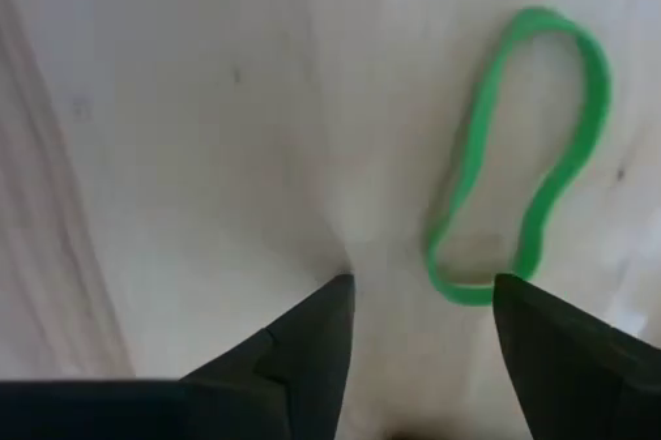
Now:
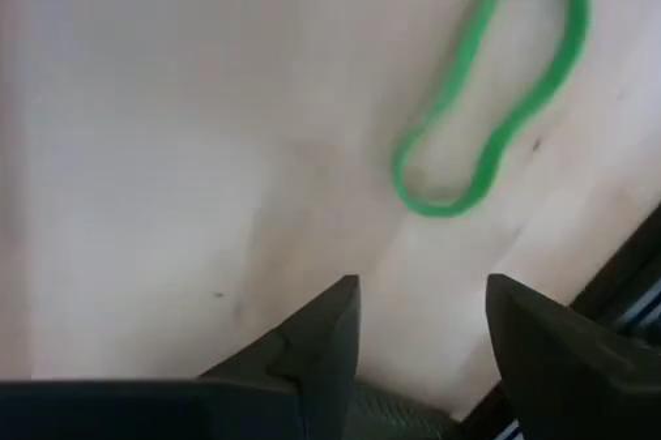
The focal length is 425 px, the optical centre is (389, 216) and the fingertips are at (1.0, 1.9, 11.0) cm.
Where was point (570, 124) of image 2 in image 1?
[655, 139]
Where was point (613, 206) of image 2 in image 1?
out of view
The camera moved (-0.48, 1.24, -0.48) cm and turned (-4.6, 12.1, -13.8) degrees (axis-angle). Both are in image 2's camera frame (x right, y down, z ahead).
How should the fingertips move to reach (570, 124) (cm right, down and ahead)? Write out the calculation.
Match in image 1: (655, 139)
Lens distortion: small
Without the rotation = (655, 139) rotated by (4.6, -12.1, 13.8) degrees = (559, 163)
Disparity in y = 163 - 124 = 39 px
Pixels from centre = 163 - 216 = -53 px
Depth = (focal length · move down - pixels from centre · move ahead) / disparity = (425 · 1.24 - (-53) · (-0.48)) / 39 = (527 - 25.44) / 39 = 501.56 / 39 = 12.9 cm
Right of the camera = (x - centre x) · depth / focal length = (570 - 389) · 12.9 / 425 = 5.5 cm
Down from the camera = (y - centre y) · depth / focal length = (124 - 216) · 12.9 / 425 = -2.8 cm
From the fingertips = (right, down, depth) - fingertips = (5.5, -2.8, 12.9) - (1.0, 1.9, 11.0) = (4.5, -4.7, 1.9) cm
If I closed now, would that point be between the fingertips? no
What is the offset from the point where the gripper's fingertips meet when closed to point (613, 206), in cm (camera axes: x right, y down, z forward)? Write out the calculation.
Match in image 1: out of view, so can't triangulate
Estimated depth ≈ 15.0 cm
Right of the camera = (x - centre x) · depth / focal length = (613 - 389) · 15.0 / 425 = 7.9 cm
Down from the camera = (y - centre y) · depth / focal length = (206 - 216) · 15.0 / 425 = -0.4 cm
From the fingertips = (right, down, depth) - fingertips = (7.9, -0.4, 15.0) - (1.0, 1.9, 11.0) = (6.9, -2.3, 4.0) cm
If I closed now, would that point be between the fingertips? no
